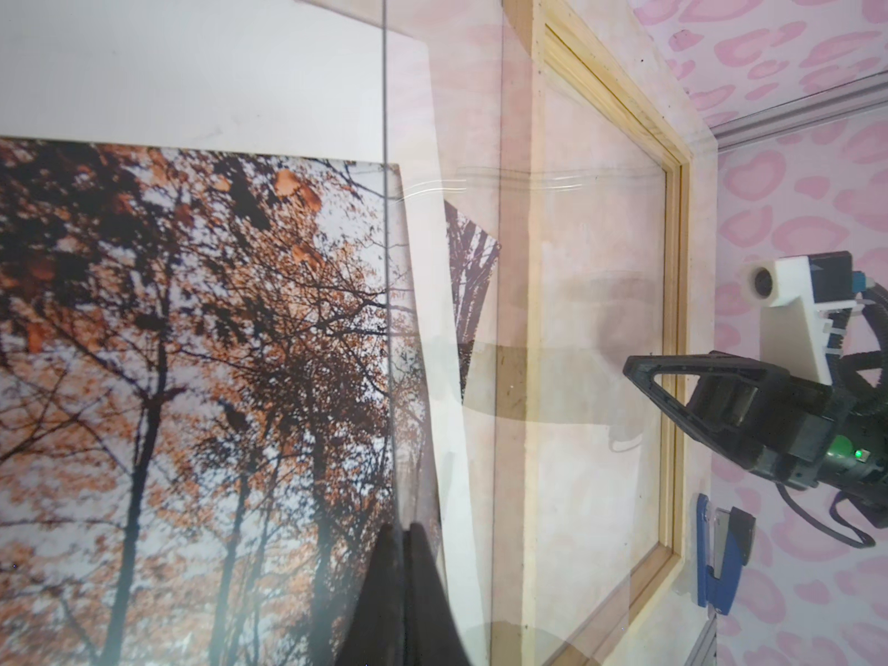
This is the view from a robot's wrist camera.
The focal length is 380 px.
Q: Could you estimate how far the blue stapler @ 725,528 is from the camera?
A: ~20.2 inches.
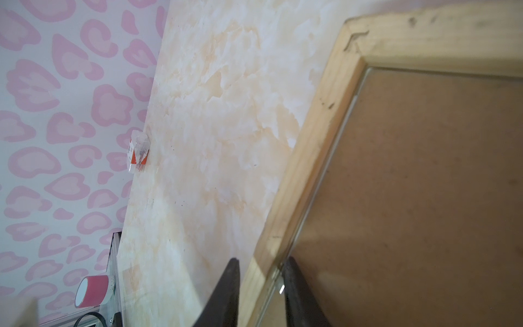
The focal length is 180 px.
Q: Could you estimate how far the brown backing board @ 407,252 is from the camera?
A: ~2.5 inches.
